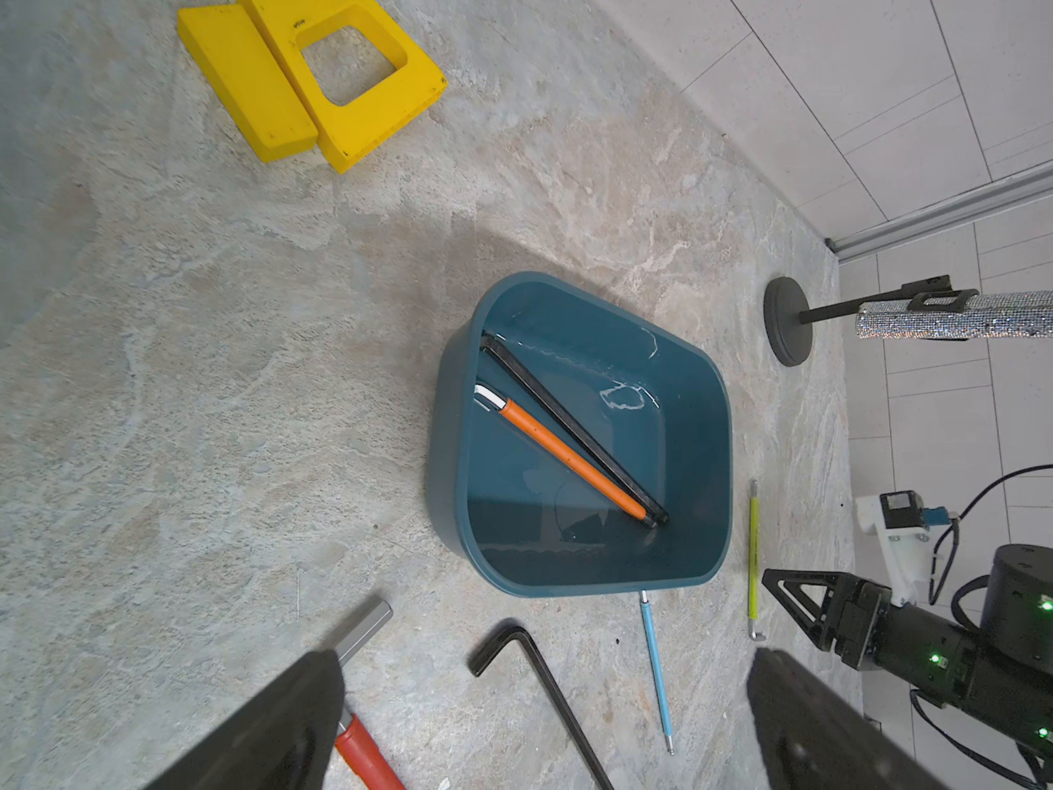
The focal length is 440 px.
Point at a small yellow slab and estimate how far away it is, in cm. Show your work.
Location: (226, 45)
Opposite edges: (217, 96), (275, 60)
Size in pixels = sqrt((275 - 217)^2 + (96 - 60)^2) = 68 px
Actual size: about 3.2 cm
Distance from the camera = focal length * actual size / size in pixels = 440 * 3.2 / 68 = 20.7 cm
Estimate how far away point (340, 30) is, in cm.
25.1
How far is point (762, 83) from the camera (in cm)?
49.0
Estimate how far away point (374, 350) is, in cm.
24.7
